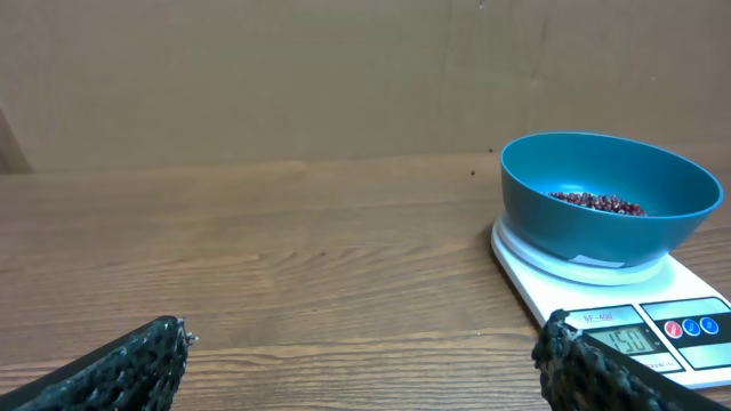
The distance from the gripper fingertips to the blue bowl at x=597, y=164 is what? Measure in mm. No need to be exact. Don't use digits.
three hundred ninety-three millimetres

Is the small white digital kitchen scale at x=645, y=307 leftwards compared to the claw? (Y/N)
N

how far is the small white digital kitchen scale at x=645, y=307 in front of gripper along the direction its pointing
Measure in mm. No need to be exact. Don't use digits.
one hundred fifty-five millimetres

